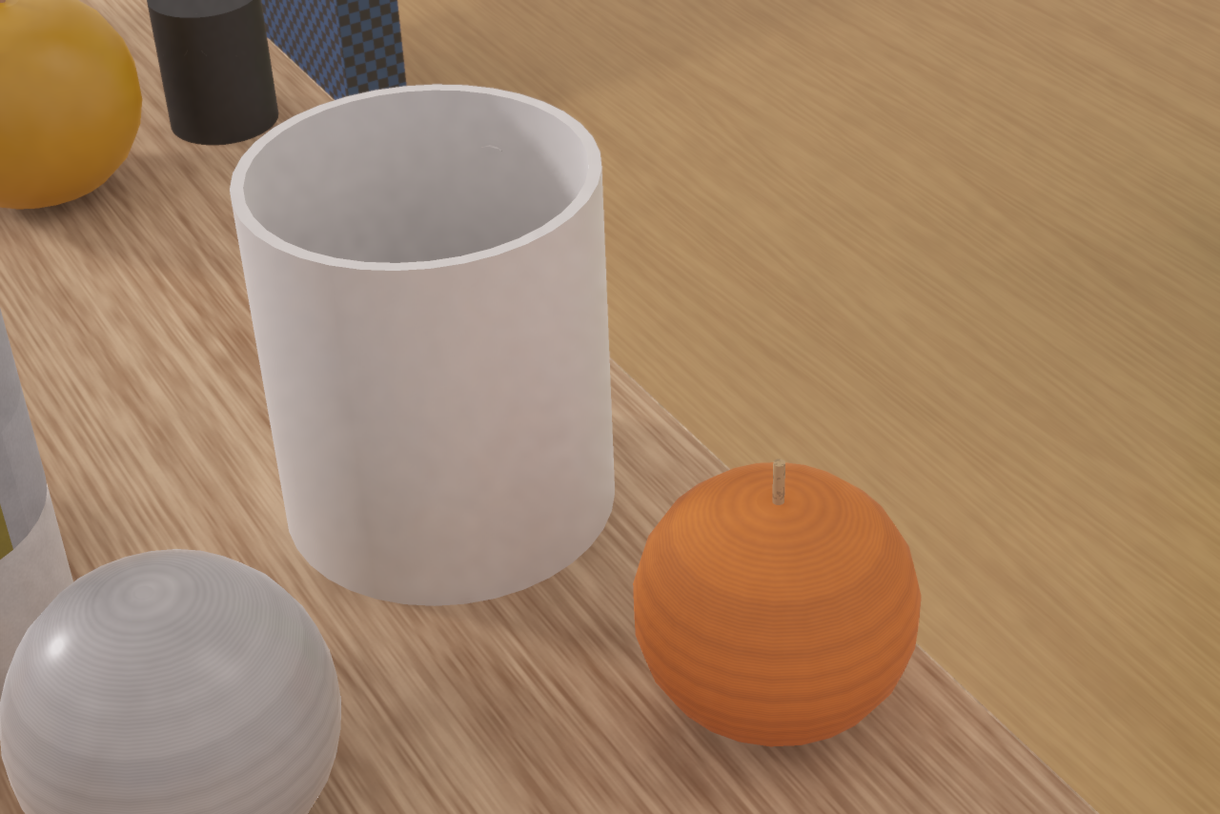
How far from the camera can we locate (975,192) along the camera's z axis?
189.6 centimetres

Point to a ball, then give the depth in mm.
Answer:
[171,694], 352 mm

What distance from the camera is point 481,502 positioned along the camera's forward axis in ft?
1.441

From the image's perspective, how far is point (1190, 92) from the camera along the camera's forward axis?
204.7 centimetres

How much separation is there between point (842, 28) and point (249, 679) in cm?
193.4

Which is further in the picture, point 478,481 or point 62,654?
point 478,481

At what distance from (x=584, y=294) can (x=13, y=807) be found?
0.546ft

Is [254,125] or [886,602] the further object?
[254,125]

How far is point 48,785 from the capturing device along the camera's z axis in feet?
1.168

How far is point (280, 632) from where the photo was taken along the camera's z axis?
0.369 m

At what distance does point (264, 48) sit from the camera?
0.637m

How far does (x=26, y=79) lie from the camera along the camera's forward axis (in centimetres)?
56.8

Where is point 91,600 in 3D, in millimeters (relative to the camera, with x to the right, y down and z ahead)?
(-99, 37, 364)

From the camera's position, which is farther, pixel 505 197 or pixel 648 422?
pixel 648 422

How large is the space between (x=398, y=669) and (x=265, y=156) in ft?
0.403

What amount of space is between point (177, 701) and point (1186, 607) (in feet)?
3.855

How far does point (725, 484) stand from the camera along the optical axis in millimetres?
402

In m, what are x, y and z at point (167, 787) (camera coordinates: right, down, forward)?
(-0.081, 0.070, 0.351)
